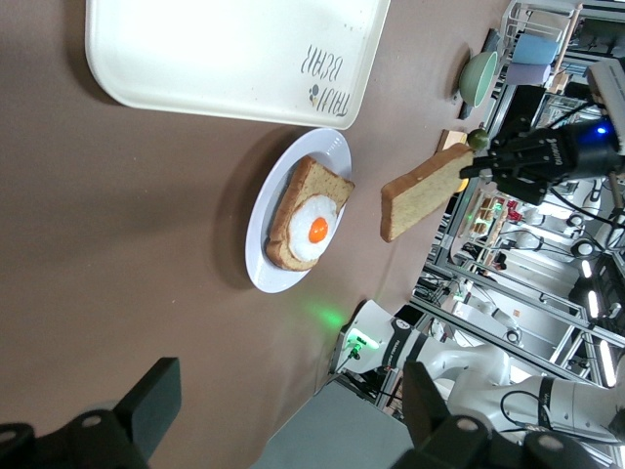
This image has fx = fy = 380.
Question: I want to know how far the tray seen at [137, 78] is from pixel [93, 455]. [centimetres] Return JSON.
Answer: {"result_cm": 24.7}

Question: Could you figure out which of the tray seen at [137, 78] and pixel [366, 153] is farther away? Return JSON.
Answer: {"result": "pixel [366, 153]"}

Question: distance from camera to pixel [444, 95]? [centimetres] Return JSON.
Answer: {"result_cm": 88.9}

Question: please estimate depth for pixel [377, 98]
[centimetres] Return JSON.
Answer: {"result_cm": 59.4}

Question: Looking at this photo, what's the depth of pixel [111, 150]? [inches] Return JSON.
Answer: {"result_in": 10.6}

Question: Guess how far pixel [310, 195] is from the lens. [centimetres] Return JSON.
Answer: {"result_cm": 46.8}

